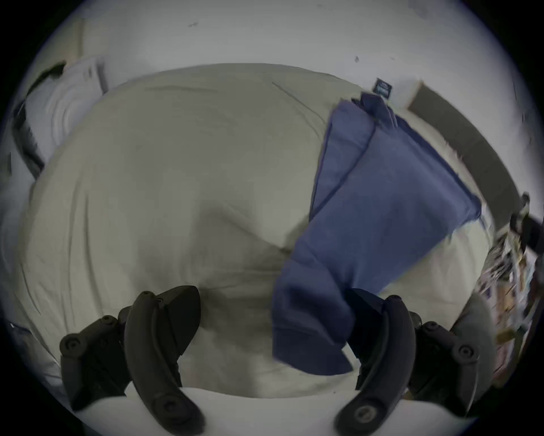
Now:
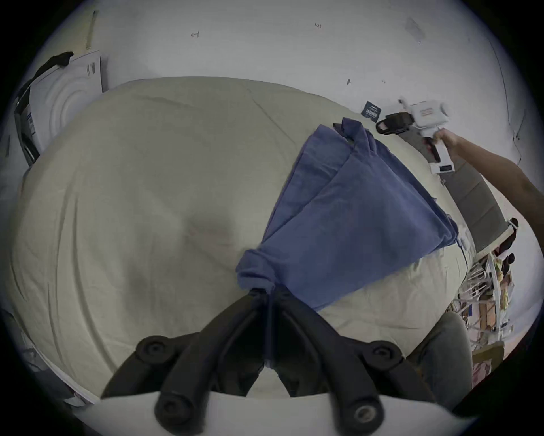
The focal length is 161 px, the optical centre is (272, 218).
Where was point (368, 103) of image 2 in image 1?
[378, 80]
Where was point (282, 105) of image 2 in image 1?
[296, 83]
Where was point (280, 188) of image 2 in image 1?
[319, 161]
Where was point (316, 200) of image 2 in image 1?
[357, 172]
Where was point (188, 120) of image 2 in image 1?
[203, 101]
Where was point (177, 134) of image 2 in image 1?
[193, 113]
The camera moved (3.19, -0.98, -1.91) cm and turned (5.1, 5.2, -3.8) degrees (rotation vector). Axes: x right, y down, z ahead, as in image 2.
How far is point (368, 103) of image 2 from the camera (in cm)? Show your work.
In image 1: (378, 80)
Lens distortion: too large to triangulate
Depth: about 85.2 cm
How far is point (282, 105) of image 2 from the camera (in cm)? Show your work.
In image 1: (296, 83)
Lens distortion: too large to triangulate
Depth: about 40.9 cm
